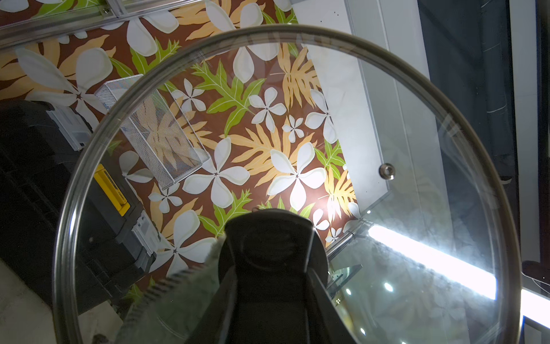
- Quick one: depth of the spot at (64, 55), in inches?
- Looks like 20.4 in.
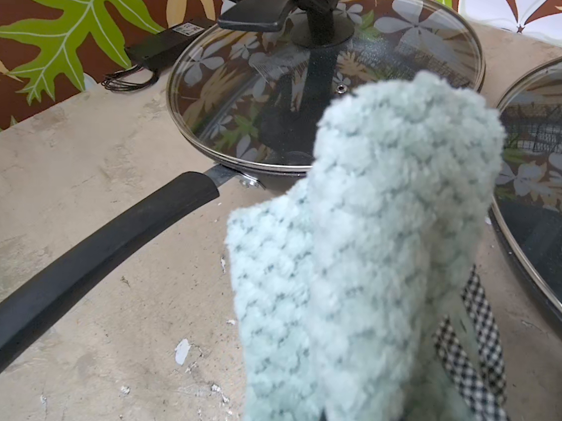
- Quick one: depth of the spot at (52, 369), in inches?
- Looks like 12.2 in.
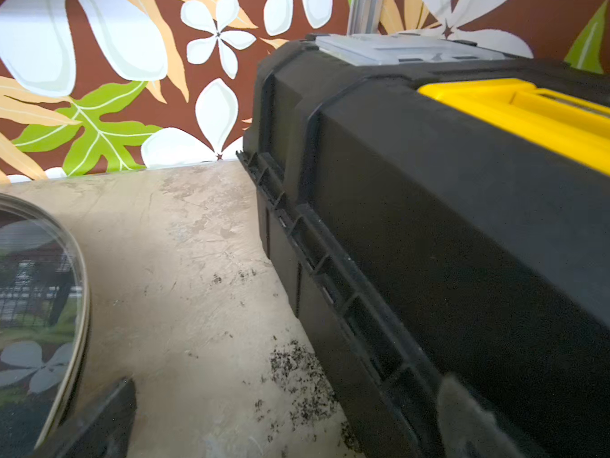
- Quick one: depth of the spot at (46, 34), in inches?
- Looks like 13.0 in.
